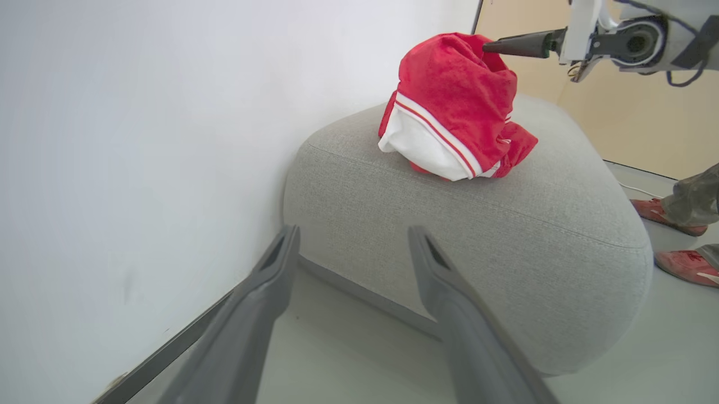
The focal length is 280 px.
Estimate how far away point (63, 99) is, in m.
0.229
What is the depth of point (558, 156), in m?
0.422
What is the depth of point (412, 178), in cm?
38.9
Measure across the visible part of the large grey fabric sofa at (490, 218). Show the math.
Actual size ≈ 51.7 cm
Opposite edges: (300, 148), (651, 277)
Size in the image = √((651 - 300)² + (277 - 148)²) = 374 px
